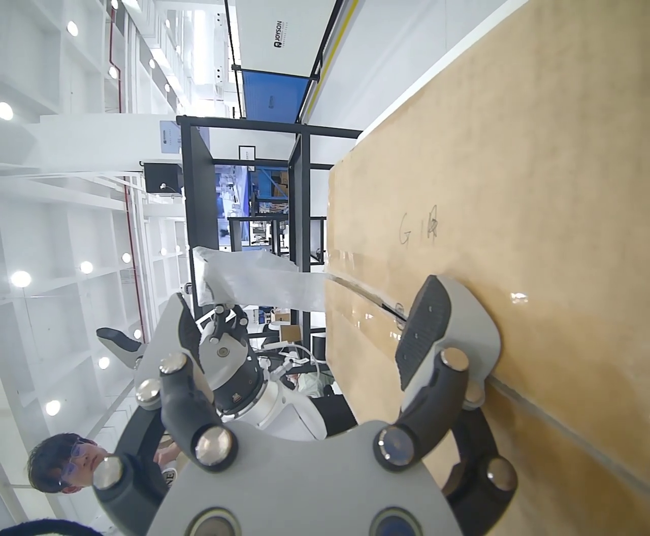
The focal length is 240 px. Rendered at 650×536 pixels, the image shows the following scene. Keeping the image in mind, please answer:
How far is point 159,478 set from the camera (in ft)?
0.199

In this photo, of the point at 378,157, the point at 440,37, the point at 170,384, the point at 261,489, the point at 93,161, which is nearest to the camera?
the point at 261,489

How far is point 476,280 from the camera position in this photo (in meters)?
0.089

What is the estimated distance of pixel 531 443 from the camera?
0.073 m

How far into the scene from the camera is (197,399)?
0.222 ft

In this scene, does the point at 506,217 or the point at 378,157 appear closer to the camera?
the point at 506,217

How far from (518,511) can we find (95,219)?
520.2 cm

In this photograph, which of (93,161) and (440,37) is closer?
(440,37)

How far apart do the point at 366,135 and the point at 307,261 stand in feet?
1.919

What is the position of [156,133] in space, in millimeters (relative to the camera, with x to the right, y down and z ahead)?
(-2061, -1619, 2937)

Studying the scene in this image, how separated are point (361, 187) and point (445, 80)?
0.095 metres

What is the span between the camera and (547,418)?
6.8 cm

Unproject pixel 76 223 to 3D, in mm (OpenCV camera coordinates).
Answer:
(-3588, -590, 3386)

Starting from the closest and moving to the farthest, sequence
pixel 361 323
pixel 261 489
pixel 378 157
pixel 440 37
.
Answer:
pixel 261 489 → pixel 378 157 → pixel 361 323 → pixel 440 37

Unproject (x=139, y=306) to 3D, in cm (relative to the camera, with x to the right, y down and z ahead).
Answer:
(-337.6, 80.7, 446.5)

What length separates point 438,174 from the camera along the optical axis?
10.6cm

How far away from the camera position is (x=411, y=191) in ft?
0.417

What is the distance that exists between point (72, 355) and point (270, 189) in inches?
142.08

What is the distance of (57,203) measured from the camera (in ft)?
10.102

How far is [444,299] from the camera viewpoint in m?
0.086

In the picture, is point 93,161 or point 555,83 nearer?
point 555,83

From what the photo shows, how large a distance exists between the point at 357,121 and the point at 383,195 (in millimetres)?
2166
